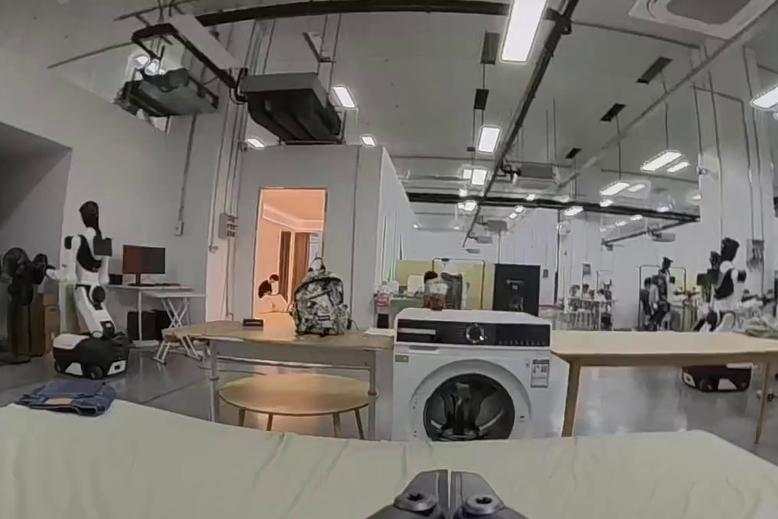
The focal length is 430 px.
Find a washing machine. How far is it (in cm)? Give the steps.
Location: (470, 371)
Endpoints: (393, 374), (549, 377)
Size in the image = √((549 − 393)² + (377 − 374)²) = 156 px
Physical size ≈ 58.9 cm
Depth = focal length × physical size ÷ size in the image = 430 × 58.9 ÷ 156 = 162.4 cm
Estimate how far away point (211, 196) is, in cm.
575.5
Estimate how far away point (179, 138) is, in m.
5.723
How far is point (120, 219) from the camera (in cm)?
467.4
